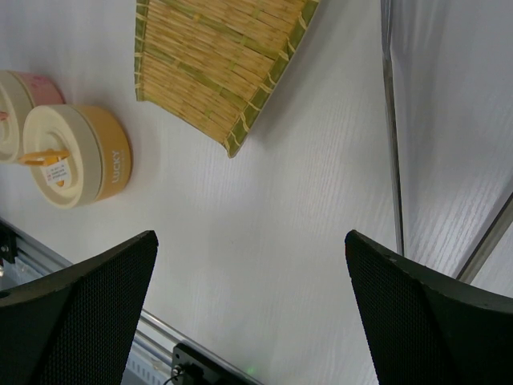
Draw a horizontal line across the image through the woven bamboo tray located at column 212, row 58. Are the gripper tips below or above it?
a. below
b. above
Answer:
a
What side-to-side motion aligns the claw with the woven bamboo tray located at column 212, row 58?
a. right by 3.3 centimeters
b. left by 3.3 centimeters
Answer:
b
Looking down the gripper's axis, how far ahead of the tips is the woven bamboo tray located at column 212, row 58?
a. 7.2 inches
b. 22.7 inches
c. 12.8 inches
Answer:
a
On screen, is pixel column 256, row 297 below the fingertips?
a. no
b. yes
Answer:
b
